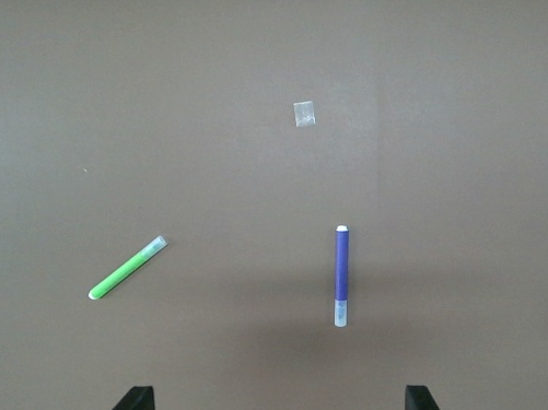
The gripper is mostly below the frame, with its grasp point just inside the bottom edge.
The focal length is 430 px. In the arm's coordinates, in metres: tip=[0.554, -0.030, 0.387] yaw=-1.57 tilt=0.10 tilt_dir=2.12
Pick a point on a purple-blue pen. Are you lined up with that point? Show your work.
Purple-blue pen: at (341, 231)
Going straight down, the gripper lands at: (326, 240)
Error right in the image ≈ 0.021 m
Error up in the image ≈ 0.012 m
Image right, in the arm's axes = (cos(yaw), sin(yaw)) = (cos(-1.57), sin(-1.57)) = (0.001, -1.000)
Image up, in the arm's axes = (-sin(yaw), cos(yaw)) = (1.000, 0.001)
Move = error right · image right + error up · image up = 0.021 · (0.001, -1.000) + 0.012 · (1.000, 0.001) = (0.012, -0.021) m
Goal = tip + move = (0.554, -0.030) + (0.012, -0.021) = (0.566, -0.051) m
Distance to move = √(0.012² + (-0.021)²) = 0.024 m
Lined up (within 0.02 m)? 0.024 ≥ 0.02, so no
